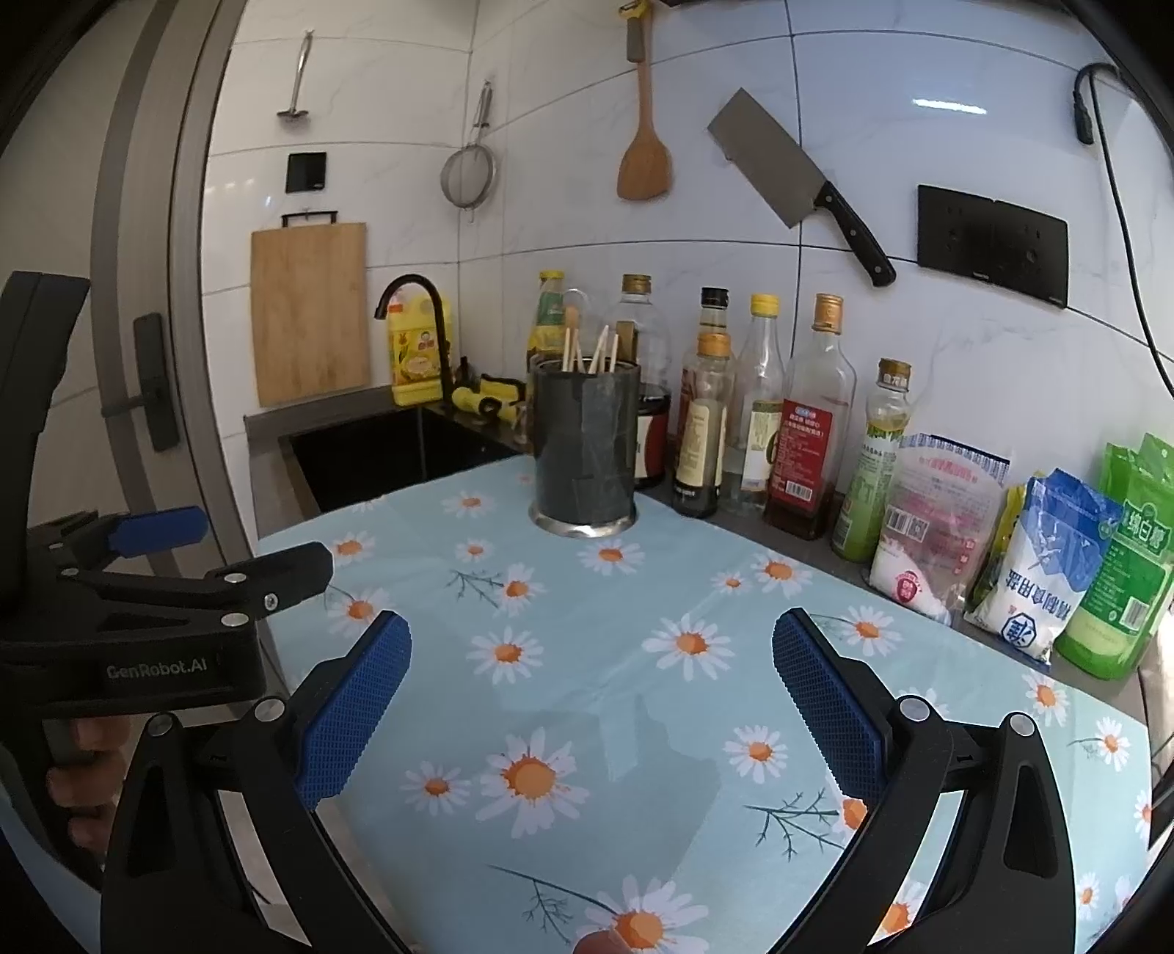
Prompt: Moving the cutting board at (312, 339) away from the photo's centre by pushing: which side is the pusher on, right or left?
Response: Right.

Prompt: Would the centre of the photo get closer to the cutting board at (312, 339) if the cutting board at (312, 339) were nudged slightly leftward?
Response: No.

